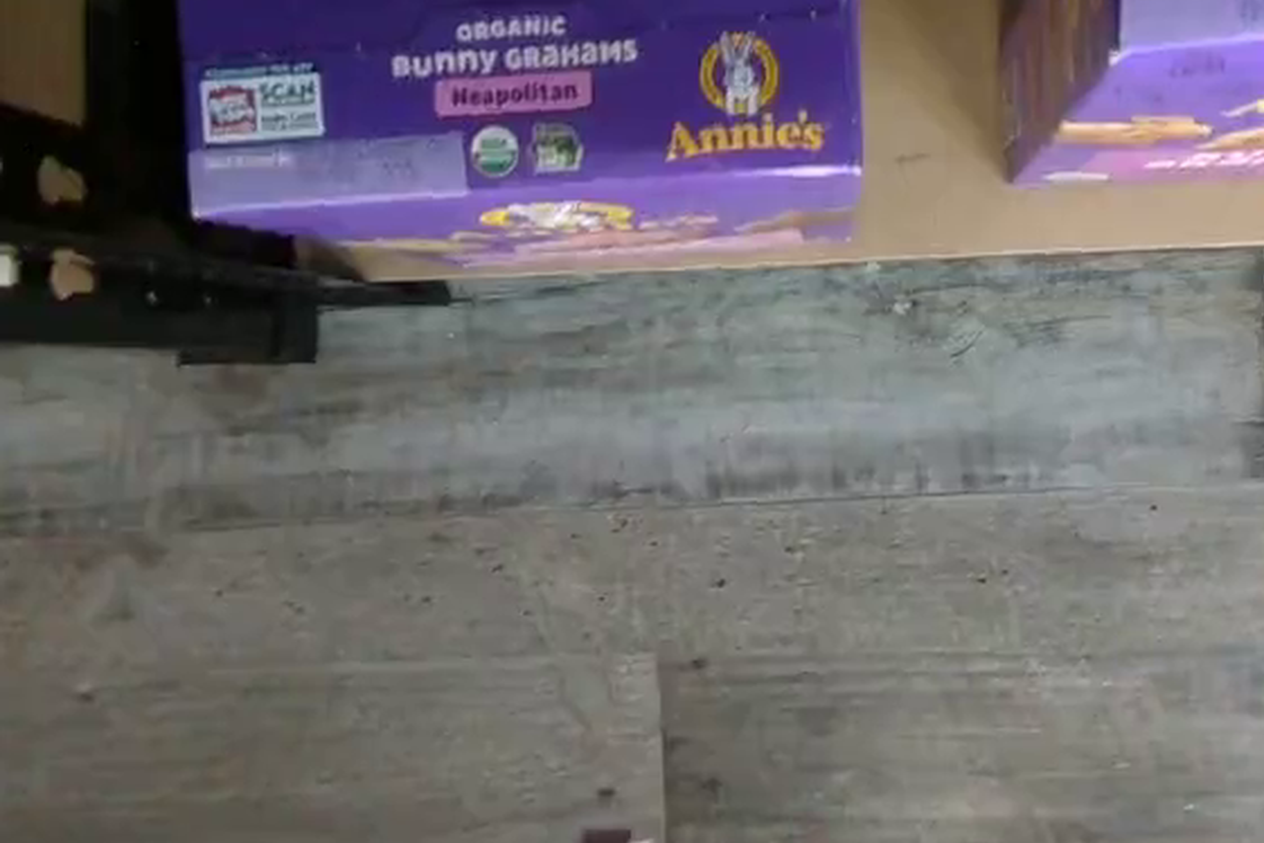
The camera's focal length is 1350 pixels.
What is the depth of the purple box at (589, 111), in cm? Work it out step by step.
Physical size ≈ 13.5 cm
Edge pixels: (189, 137), (859, 94)
Size in pixels = √((859 − 189)² + (137 − 94)²) = 671 px
Distance = focal length × physical size ÷ size in pixels = 1350 × 13.5 ÷ 671 = 27.2 cm
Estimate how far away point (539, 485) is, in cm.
54.5
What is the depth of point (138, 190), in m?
0.394
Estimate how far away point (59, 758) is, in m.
0.558
